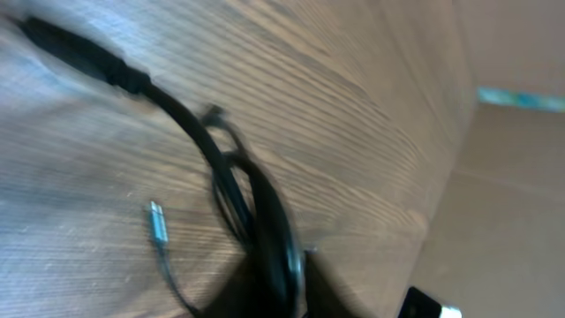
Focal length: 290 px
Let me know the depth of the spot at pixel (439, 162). Close to 70.4 cm.
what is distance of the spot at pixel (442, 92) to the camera About 58.9 cm.
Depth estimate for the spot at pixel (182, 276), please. That's 25.1 cm.
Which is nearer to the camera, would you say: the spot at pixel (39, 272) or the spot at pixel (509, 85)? Closer: the spot at pixel (39, 272)
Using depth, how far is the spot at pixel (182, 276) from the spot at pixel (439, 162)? 66.2 cm
